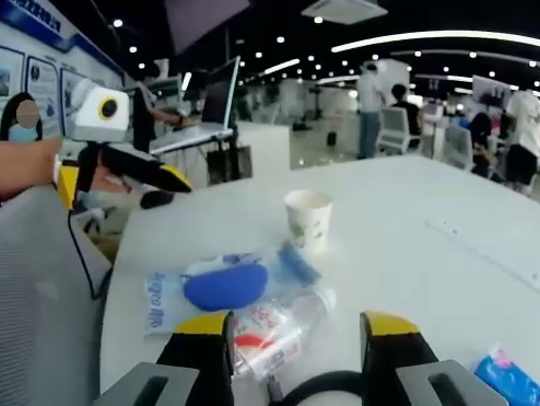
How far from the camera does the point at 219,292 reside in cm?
26.2

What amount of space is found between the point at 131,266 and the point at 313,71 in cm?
560.0

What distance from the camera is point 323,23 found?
11.050 feet

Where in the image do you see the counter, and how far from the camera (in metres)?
[465,285], 0.221 metres

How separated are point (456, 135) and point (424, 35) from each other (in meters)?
2.665

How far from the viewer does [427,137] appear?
2.849 meters

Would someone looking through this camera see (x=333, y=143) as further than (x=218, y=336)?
Yes

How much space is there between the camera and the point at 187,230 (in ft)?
1.426

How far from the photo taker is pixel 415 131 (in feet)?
7.594

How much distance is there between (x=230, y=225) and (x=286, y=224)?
0.108 metres

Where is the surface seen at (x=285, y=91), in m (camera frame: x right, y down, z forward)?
(0.315, -2.583, 4.922)

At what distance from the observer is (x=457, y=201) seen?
46.1cm

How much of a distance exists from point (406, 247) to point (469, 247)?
0.135m

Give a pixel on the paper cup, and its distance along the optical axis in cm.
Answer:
[308, 218], 30.6 cm

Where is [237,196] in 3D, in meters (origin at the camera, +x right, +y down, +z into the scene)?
(-0.081, -0.017, 0.578)

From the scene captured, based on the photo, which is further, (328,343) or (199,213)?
(199,213)

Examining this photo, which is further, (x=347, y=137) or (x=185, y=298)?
(x=347, y=137)

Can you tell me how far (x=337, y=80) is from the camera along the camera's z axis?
479.0cm

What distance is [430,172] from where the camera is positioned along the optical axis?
702 mm
